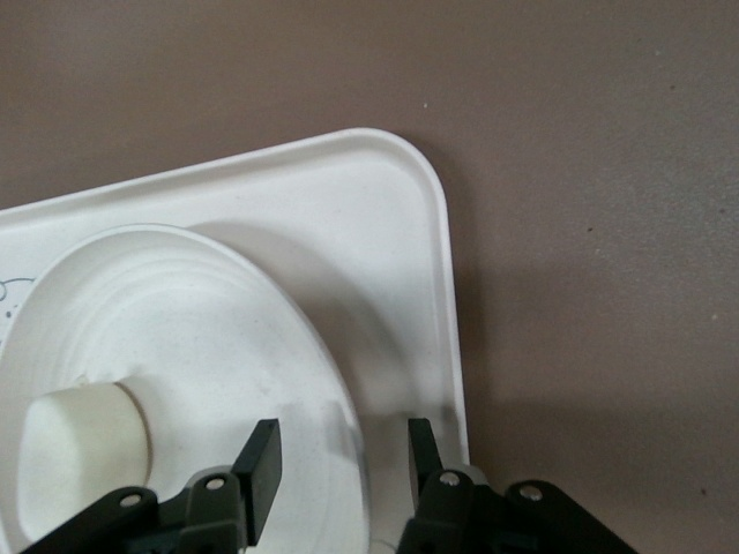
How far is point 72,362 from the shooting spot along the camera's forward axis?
21.7 centimetres

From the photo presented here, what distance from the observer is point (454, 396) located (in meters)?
0.160

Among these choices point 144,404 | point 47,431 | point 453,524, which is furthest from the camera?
point 144,404

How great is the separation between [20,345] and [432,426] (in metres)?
0.197

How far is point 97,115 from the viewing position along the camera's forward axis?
0.233m

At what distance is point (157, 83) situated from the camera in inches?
8.56

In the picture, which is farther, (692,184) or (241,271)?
(241,271)

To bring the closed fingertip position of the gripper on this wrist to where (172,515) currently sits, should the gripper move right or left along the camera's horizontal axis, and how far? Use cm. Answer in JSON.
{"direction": "left", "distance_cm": 3.8}

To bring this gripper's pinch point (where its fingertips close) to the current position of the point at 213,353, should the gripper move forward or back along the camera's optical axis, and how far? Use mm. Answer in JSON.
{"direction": "forward", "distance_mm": 32}

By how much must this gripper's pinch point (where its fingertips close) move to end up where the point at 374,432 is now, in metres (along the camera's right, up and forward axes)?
(0.012, 0.000, 0.009)

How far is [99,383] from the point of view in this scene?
20.8 centimetres

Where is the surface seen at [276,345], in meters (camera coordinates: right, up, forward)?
(-0.039, -0.027, 0.182)

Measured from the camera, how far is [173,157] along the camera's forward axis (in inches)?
8.43

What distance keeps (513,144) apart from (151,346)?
0.180m

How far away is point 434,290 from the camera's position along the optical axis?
0.162m

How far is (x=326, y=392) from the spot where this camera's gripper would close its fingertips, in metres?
0.020

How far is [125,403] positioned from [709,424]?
23.1 centimetres

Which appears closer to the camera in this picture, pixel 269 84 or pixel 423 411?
pixel 423 411

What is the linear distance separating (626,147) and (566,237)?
0.033 metres

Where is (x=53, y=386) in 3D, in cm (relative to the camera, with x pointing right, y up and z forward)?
(-15.6, -5.3, 21.7)

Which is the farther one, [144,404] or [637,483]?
[144,404]

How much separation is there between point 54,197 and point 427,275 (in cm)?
20.6

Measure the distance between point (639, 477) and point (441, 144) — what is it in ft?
0.426

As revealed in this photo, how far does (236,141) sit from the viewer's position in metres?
0.200

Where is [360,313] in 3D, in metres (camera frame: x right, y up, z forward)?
(-0.004, -0.013, 0.173)

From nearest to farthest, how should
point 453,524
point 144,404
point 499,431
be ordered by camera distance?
point 453,524
point 499,431
point 144,404

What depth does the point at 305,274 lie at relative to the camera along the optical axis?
182mm
